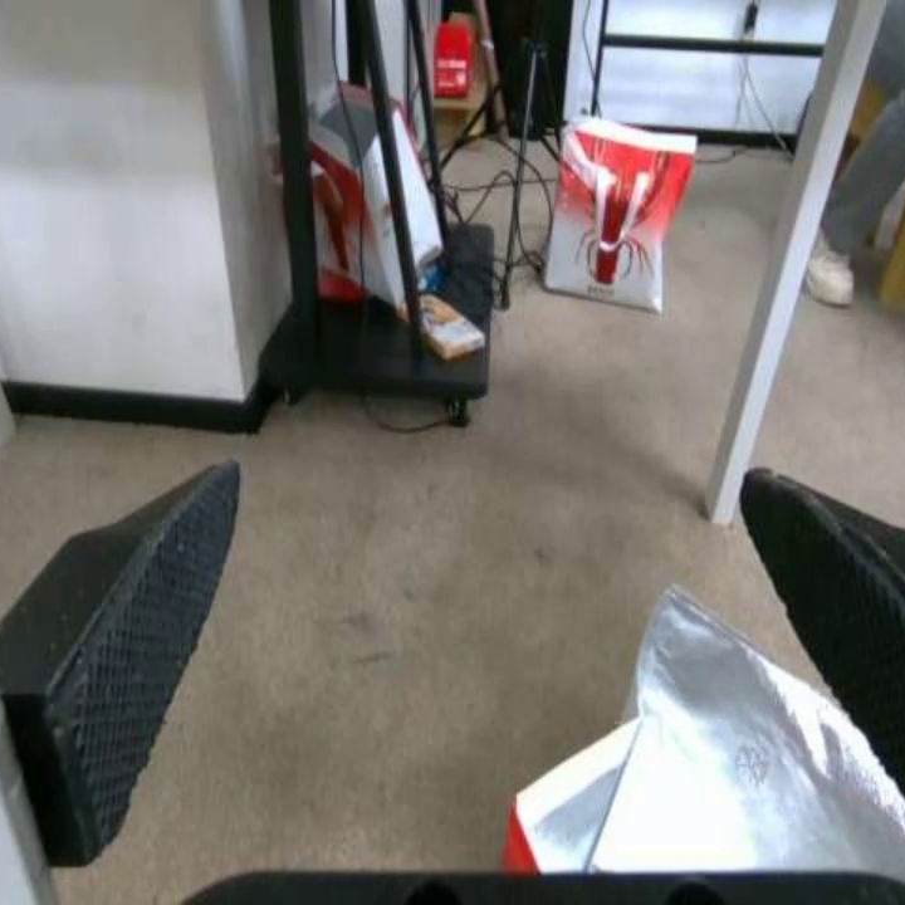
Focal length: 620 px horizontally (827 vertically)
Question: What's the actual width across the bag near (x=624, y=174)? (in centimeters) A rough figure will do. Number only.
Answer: 26

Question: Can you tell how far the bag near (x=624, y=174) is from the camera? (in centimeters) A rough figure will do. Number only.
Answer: 139

